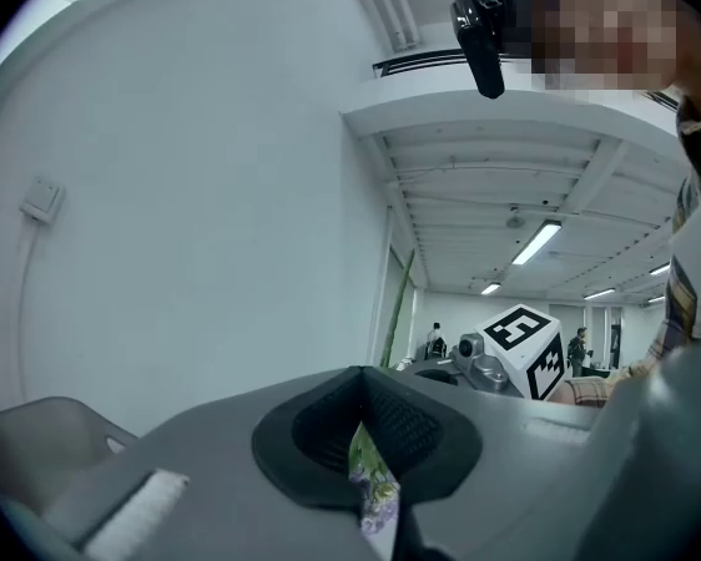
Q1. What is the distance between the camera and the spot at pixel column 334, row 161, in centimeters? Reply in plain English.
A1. The range from the camera to the spot at pixel column 334, row 161 is 100.6cm.

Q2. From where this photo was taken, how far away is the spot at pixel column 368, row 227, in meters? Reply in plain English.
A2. The estimated depth of the spot at pixel column 368, row 227 from the camera is 1.559m.

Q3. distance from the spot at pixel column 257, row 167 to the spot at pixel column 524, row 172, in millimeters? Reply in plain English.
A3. Measured point to point, the spot at pixel column 257, row 167 and the spot at pixel column 524, row 172 are 2169mm apart.

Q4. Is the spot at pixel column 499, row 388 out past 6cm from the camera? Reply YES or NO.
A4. YES

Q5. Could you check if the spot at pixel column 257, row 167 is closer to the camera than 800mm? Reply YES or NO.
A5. YES

